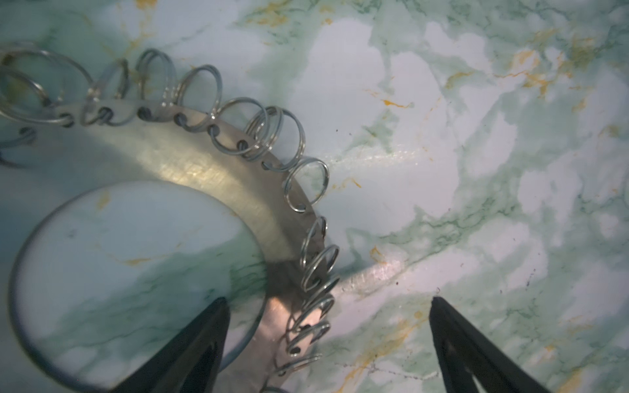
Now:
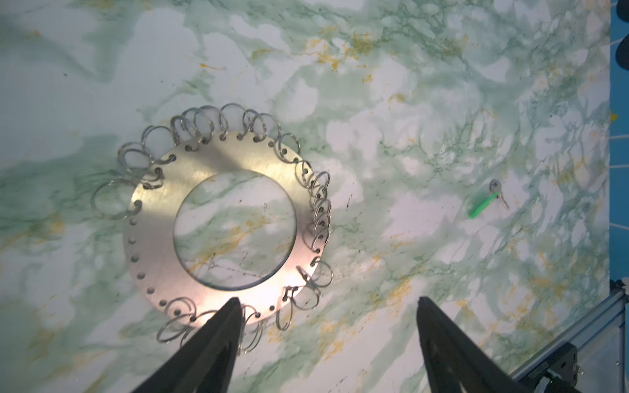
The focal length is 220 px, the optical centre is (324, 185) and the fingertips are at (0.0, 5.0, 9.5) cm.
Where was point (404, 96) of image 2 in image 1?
[617, 128]
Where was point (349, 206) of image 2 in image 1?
[529, 284]
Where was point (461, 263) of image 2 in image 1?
out of view
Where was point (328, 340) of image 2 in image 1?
out of view
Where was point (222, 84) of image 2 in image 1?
[407, 127]
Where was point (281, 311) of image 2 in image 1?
out of view
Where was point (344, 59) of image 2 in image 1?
[555, 79]
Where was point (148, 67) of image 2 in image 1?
[323, 111]
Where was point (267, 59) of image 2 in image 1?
[463, 87]
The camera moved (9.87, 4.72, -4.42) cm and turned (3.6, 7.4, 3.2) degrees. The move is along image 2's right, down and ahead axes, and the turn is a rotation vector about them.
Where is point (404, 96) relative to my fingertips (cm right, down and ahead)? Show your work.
In image 1: (617, 128)
Lens distortion: small
With the camera's turn undone = (617, 128) rotated by (-3.6, -7.4, -3.2) degrees = (544, 136)
Shift in x = 544 − 404 = 140 px
Pixels from centre = 544 − 324 = 220 px
Depth = (focal length × move right − pixels from centre × move ahead) ÷ shift = (220 × 9.87 − 220 × (-4.42)) ÷ 140 = (2171.4 − (-972.4)) ÷ 140 = 3143.8 ÷ 140 = 22.5 cm
Right of the camera ≈ 8.0 cm
Down from the camera ≈ -8.4 cm
Offset = (right, down, depth) − fingertips = (8.0, -8.4, 22.5) − (0.0, 5.0, 9.5) = (8.0, -13.4, 13.0) cm
Would the fingertips close on that exact spot? no
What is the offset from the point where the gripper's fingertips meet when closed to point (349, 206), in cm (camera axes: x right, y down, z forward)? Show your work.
In image 1: (529, 284)
Lens distortion: small
With the camera's turn undone = (529, 284) rotated by (-3.6, -7.4, -3.2) degrees = (491, 280)
Shift in x = 491 − 349 = 142 px
Pixels from centre = 491 − 324 = 167 px
Depth = (focal length × move right − pixels from centre × move ahead) ÷ shift = (220 × 9.87 − 167 × (-4.42)) ÷ 142 = (2171.4 − (-738.14)) ÷ 142 = 2909.54 ÷ 142 = 20.5 cm
Right of the camera = (x − centre x) × depth ÷ focal length = (349 − 324) × 20.5 ÷ 220 = 2.3 cm
Down from the camera = (y − centre y) × depth ÷ focal length = (206 − 185) × 20.5 ÷ 220 = 2.0 cm
Offset = (right, down, depth) − fingertips = (2.3, 2.0, 20.5) − (0.0, 5.0, 9.5) = (2.3, -3.0, 11.0) cm
Would the fingertips close on that exact spot? no
